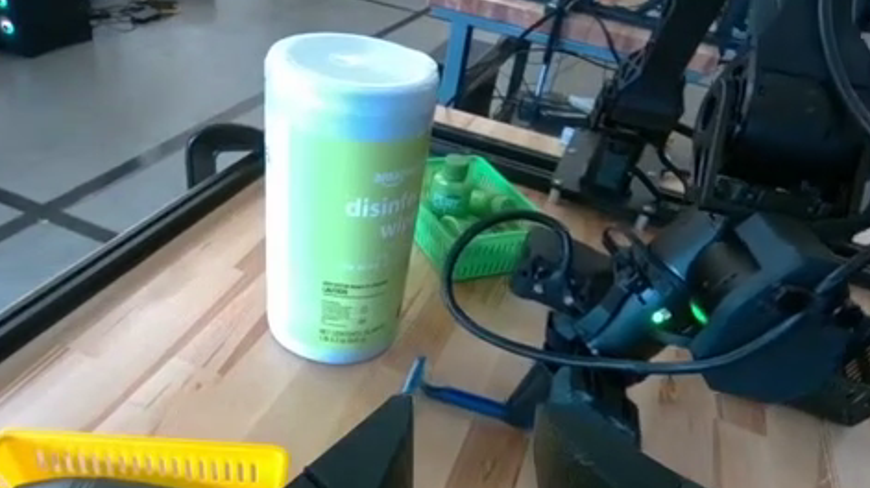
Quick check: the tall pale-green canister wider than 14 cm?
No

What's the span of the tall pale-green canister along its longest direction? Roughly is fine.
About 22 cm

